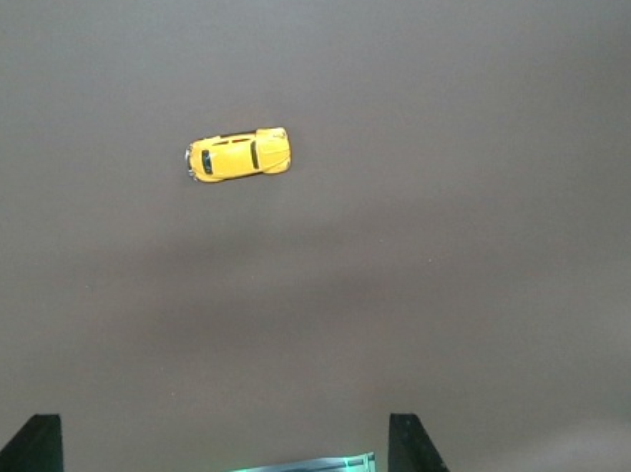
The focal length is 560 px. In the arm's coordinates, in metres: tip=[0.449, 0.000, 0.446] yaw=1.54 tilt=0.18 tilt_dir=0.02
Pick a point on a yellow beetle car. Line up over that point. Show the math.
Yellow beetle car: pixel (233, 156)
Spot straight below the gripper: (248, 165)
Gap right in the image ≈ -0.014 m
Gap up in the image ≈ 0.010 m
Image right, in the arm's axes = (cos(yaw), sin(yaw)) = (cos(1.54), sin(1.54)) = (0.031, 1.000)
Image up, in the arm's axes = (-sin(yaw), cos(yaw)) = (-1.000, 0.031)
Move = gap right × image right + gap up × image up = -0.014 × (0.031, 1.000) + 0.010 × (-1.000, 0.031) = (-0.010, -0.014) m
New position = tip + move = (0.449, 0.000) + (-0.010, -0.014) = (0.439, -0.014) m
Length of the move = √((-0.010)² + (-0.014)²) = 0.017 m
Lined up before the move (within 0.02 m)? 0.017 < 0.02, so yes
